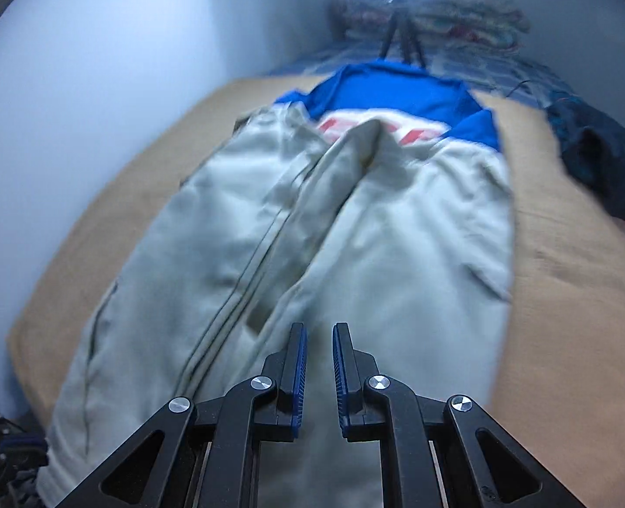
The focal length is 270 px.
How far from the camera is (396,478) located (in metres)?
0.040

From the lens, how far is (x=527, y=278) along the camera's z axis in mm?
154

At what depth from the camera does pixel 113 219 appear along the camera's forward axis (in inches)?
11.29

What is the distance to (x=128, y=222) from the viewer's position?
0.274 meters

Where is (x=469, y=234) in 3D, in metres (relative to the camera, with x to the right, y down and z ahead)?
(0.119, -0.015, 0.179)

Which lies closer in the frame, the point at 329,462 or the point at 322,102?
the point at 329,462

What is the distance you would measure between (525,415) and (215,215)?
0.264m

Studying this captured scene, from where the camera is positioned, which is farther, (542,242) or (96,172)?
(96,172)

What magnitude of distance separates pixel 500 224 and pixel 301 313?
0.171 m

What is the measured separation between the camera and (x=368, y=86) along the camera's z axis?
36.3 centimetres

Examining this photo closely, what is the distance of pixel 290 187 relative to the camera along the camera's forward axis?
217 millimetres

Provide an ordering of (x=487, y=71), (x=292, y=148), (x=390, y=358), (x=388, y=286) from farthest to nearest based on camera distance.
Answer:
(x=487, y=71), (x=292, y=148), (x=388, y=286), (x=390, y=358)

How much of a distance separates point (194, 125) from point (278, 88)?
0.577 feet

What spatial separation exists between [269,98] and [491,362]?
1.611ft

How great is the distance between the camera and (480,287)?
15.2cm

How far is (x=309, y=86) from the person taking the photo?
0.436 m

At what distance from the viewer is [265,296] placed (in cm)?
17.0

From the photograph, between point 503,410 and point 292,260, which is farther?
point 292,260

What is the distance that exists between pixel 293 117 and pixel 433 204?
18.0 centimetres

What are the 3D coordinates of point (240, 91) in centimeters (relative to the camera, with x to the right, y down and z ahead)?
(-15.5, -34.6, 48.5)

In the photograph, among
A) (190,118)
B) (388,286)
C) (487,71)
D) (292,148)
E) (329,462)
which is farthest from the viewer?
(487,71)

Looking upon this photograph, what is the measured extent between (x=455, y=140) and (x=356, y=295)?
193 millimetres

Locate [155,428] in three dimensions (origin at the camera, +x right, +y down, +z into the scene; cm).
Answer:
(-4.3, 4.6, 5.2)
